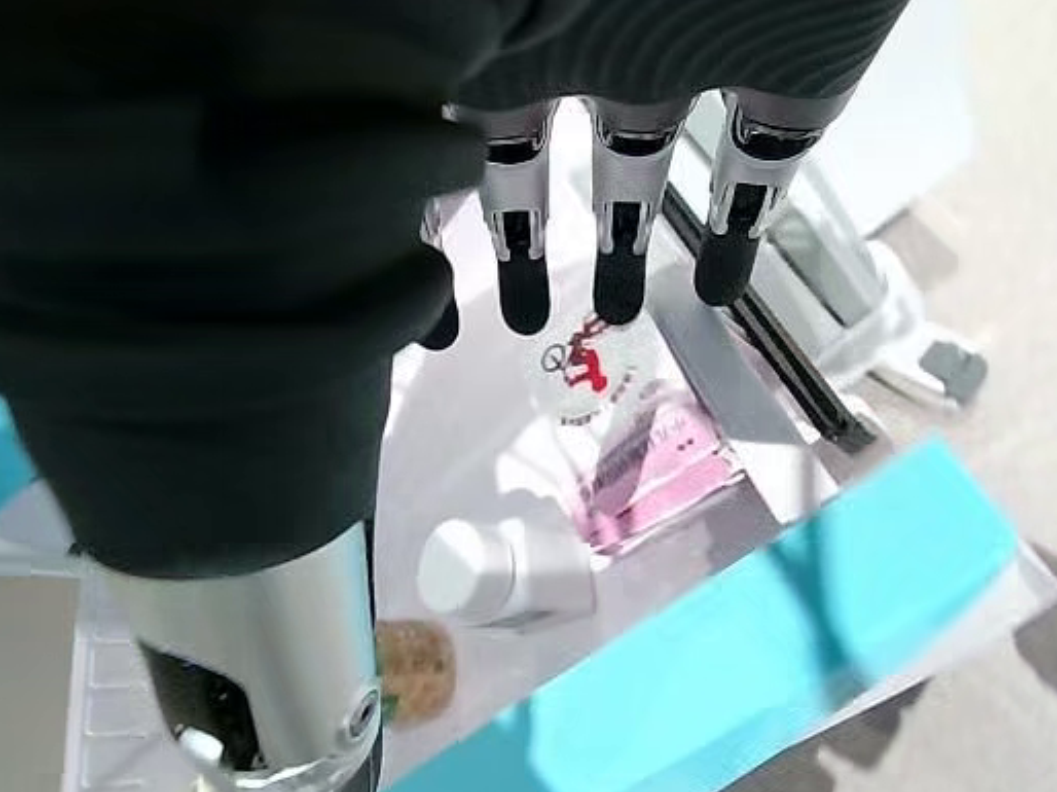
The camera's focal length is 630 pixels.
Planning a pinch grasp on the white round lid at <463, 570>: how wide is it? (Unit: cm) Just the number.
3.9
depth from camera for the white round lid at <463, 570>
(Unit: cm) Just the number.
25.0
